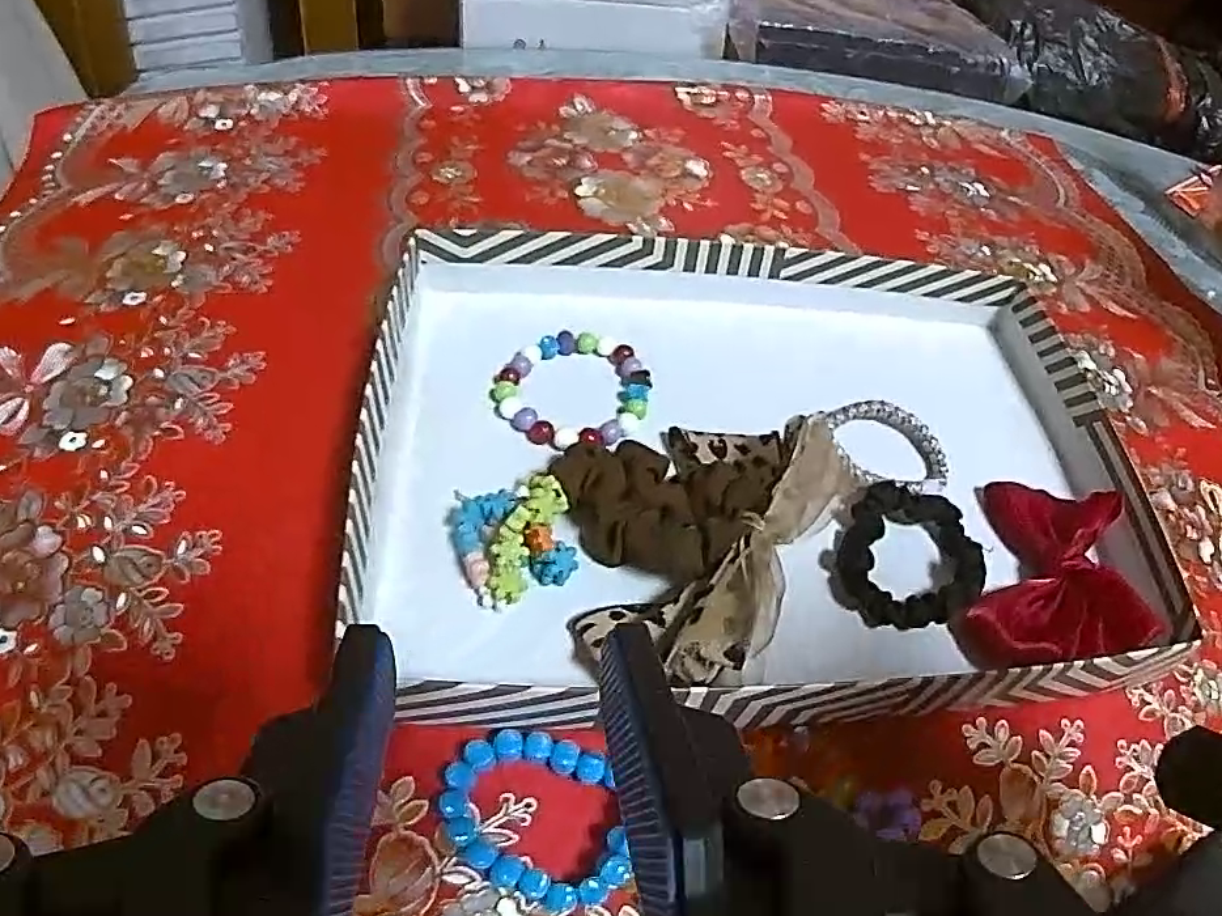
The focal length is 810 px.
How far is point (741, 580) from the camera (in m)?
0.25
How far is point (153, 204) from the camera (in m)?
0.46
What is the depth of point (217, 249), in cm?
42.3
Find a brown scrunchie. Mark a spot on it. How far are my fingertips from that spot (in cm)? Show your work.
Where the fingertips would meet: at (500, 651), depth ~ 13.1 cm
Brown scrunchie: at (633, 514), depth ~ 28.2 cm
Ahead = object depth - fingertip depth = 28.2 - 13.1 = 15.1 cm
Right of the fingertips ~ 4.7 cm
Down from the fingertips ~ -0.9 cm
Straight-line distance = sqrt(ahead**2 + right**2 + down**2) = sqrt(15.1**2 + 4.7**2 + (-0.9)**2) = 15.8 cm
